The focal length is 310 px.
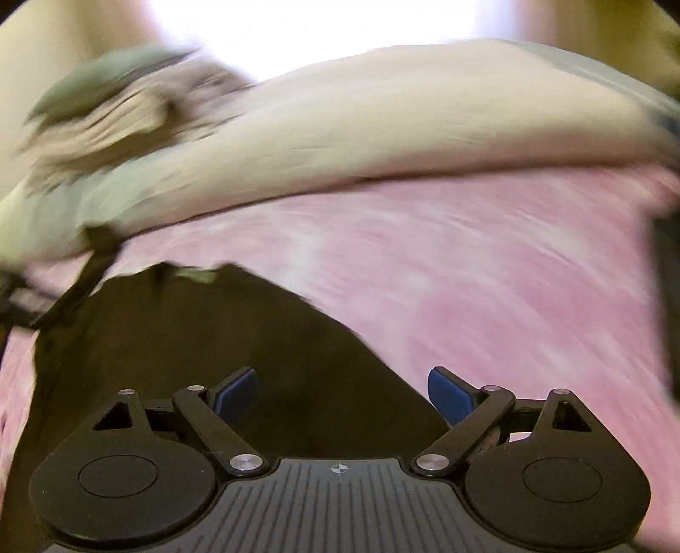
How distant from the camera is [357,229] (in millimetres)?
378

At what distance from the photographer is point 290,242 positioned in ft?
1.290

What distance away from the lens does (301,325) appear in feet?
1.006

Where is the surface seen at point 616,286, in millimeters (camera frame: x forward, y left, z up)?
(240, -285, 6)

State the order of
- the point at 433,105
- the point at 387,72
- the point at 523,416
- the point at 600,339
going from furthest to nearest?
the point at 387,72 > the point at 433,105 > the point at 600,339 > the point at 523,416

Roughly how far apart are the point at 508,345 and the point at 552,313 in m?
0.058

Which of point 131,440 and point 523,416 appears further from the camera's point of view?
point 523,416

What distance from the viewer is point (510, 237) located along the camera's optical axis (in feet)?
1.039

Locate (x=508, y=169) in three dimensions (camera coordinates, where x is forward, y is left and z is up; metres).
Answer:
(0.372, -0.231, 0.168)

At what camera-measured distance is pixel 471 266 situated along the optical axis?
0.305 meters

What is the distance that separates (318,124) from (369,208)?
14.6cm

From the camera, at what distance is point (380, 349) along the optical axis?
27.3 cm

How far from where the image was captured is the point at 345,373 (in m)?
0.265

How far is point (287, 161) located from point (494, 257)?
0.295 m

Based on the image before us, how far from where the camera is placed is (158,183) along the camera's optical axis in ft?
1.574

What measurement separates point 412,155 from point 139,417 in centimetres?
40.0

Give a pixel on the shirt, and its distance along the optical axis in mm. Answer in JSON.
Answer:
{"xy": [213, 349], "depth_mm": 321}

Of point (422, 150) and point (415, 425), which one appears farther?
point (422, 150)
